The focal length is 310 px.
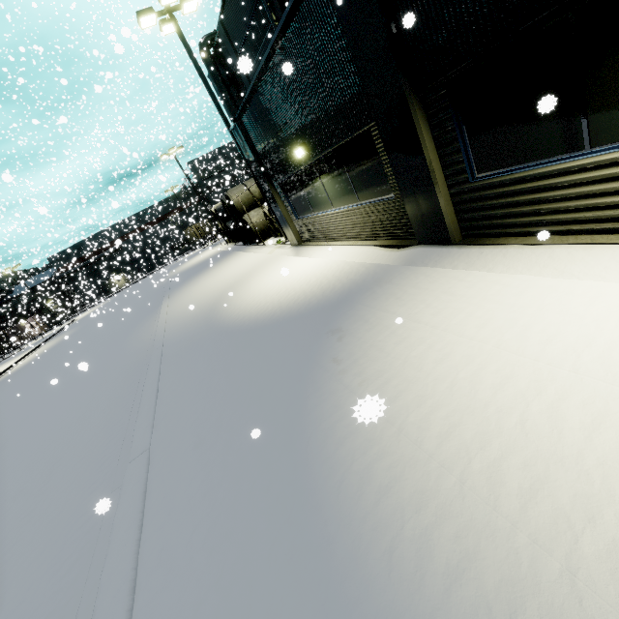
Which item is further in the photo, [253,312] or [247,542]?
[253,312]

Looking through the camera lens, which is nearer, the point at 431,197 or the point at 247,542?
the point at 247,542

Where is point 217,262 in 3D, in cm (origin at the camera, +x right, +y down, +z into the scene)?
(-621, -315, 2080)

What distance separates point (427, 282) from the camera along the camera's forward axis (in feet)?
15.4

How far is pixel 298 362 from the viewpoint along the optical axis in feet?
14.7

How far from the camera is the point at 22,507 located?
5.18 metres

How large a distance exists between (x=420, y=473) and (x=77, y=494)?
5.24 m

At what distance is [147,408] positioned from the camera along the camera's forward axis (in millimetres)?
5461

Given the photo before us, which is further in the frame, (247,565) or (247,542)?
(247,542)

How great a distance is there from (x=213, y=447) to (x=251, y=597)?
1800 millimetres

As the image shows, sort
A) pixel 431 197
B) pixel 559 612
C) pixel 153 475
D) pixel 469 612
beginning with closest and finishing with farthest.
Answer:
1. pixel 559 612
2. pixel 469 612
3. pixel 153 475
4. pixel 431 197

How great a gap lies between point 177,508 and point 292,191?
1040cm

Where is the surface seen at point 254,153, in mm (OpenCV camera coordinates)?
(-2051, -5863, 11617)

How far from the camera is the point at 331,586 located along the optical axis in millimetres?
1921

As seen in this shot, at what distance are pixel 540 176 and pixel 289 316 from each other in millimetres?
4451

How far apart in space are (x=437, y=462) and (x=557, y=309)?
199 centimetres

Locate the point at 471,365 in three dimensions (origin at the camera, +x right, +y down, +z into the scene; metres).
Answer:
(1.52, 0.52, 2.91)

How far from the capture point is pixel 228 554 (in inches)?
95.3

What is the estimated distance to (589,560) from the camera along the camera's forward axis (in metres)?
1.51

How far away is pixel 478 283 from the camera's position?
4.02 meters

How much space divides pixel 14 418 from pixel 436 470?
14435mm

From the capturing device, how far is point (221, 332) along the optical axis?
7.34 meters

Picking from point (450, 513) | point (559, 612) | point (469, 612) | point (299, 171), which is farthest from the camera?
point (299, 171)
